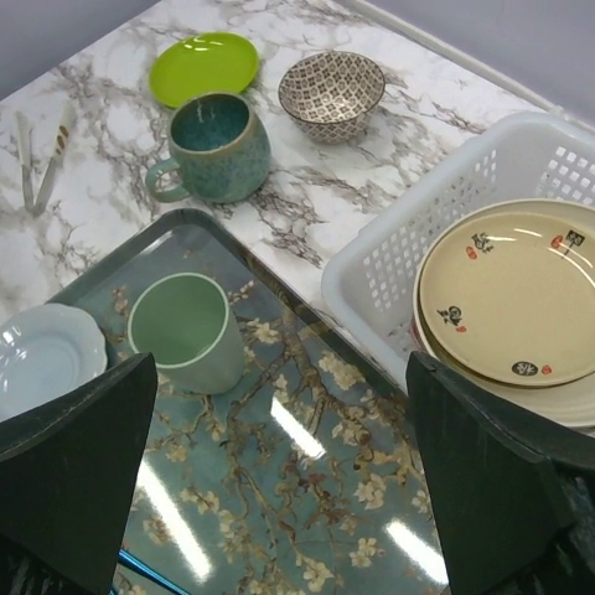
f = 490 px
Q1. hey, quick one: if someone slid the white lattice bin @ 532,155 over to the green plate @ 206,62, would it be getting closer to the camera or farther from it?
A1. Farther

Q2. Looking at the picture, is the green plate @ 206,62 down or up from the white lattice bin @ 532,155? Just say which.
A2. Up

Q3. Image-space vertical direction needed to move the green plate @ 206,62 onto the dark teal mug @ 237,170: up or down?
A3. Down

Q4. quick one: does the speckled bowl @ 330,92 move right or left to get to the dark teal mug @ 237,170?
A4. Left

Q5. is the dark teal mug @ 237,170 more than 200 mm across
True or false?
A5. False

